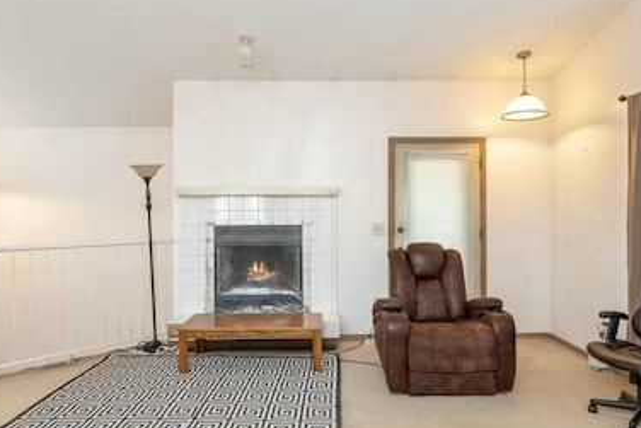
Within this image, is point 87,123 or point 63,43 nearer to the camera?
point 63,43

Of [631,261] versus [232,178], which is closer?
[631,261]

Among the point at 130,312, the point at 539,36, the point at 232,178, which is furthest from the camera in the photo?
the point at 130,312

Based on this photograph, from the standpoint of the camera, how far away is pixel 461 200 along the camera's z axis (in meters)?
5.18

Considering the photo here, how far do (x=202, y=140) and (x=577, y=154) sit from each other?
3709mm

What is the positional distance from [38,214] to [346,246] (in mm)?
3909

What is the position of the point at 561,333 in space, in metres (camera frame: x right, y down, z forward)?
(2.43, 1.20, 4.91)

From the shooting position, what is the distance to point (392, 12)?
13.2ft

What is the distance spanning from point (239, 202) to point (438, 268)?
2.17 metres

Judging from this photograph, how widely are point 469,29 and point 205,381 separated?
3631 millimetres

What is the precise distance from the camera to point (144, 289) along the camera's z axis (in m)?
6.14

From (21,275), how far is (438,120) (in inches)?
212

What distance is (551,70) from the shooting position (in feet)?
16.4

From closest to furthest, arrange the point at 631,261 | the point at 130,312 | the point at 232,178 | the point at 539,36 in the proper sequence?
the point at 631,261, the point at 539,36, the point at 232,178, the point at 130,312

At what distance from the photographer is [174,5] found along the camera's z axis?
12.9ft

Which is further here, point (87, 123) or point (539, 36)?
point (87, 123)

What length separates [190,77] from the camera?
5.08 metres

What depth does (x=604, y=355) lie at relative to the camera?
3.04m

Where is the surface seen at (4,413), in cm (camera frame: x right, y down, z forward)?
(-201, 127, 316)

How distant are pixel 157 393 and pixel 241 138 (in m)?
2.64

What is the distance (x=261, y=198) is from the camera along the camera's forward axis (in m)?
5.15

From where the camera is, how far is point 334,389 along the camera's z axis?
141 inches

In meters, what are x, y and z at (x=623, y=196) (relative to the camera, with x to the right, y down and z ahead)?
(2.46, -0.14, 3.95)
